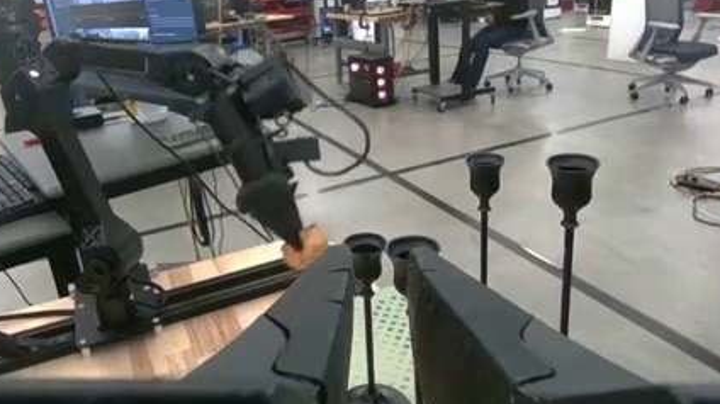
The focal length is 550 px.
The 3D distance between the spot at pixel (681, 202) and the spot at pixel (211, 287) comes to 3.06m.
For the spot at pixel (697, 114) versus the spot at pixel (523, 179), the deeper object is the spot at pixel (697, 114).
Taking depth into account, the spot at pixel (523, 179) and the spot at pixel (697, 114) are 2.05m apart.
